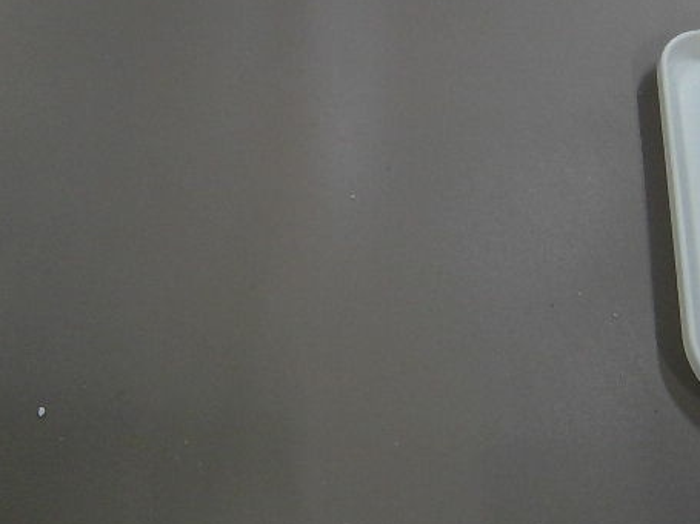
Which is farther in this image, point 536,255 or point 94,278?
point 536,255

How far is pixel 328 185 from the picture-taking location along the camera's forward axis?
1.084 feet

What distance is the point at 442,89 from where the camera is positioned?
36.7 centimetres

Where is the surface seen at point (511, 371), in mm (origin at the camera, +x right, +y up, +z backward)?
(67, -45, -296)

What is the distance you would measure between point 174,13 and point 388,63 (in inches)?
4.47

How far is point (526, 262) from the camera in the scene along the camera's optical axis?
323 mm

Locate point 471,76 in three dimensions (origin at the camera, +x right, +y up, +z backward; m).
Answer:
(0.063, 0.096, -0.374)

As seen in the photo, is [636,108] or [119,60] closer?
[119,60]

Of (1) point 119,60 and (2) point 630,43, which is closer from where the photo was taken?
(1) point 119,60

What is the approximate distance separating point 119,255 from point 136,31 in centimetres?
13.0

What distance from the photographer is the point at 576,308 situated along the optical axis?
31.5cm

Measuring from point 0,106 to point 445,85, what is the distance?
0.215 m

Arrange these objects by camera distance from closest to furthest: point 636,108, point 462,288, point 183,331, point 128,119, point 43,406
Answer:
point 43,406 < point 183,331 < point 462,288 < point 128,119 < point 636,108

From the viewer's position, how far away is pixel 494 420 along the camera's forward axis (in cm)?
28.5

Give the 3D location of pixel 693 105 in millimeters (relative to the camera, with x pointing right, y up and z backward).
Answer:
(180, 82, -381)

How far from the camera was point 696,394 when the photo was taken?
0.302m

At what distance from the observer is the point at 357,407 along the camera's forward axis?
280mm

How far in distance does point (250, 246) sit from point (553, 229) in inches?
5.49

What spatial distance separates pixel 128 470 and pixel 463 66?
0.840ft

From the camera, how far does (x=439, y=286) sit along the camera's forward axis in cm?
31.1

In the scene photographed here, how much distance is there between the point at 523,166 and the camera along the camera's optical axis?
34.9 centimetres

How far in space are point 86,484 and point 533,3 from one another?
1.103ft

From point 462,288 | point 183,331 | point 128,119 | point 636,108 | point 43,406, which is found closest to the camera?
point 43,406
